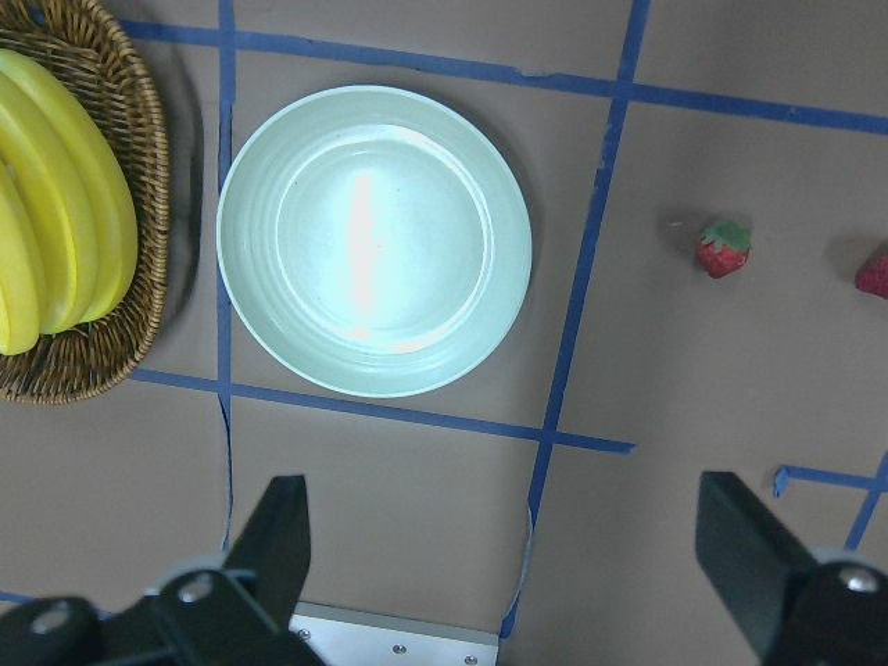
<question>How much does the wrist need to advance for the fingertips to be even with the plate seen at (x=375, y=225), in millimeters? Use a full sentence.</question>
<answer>Only counting the approach direction, the plate is forward of the fingertip plane by 268 mm.</answer>
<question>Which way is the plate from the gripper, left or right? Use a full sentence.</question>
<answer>To center on the plate, the arm must translate left.</answer>
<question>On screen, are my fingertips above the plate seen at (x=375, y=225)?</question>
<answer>No.</answer>
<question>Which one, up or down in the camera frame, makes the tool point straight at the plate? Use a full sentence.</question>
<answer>In the wrist camera frame, the gripper points at the plate by going up.</answer>
